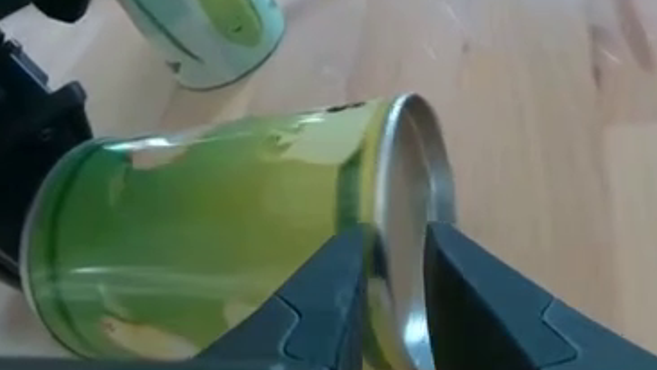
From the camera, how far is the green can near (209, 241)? 12.2 cm or so.
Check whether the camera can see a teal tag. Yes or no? no
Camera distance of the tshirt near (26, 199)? The camera can't see the tshirt from here.
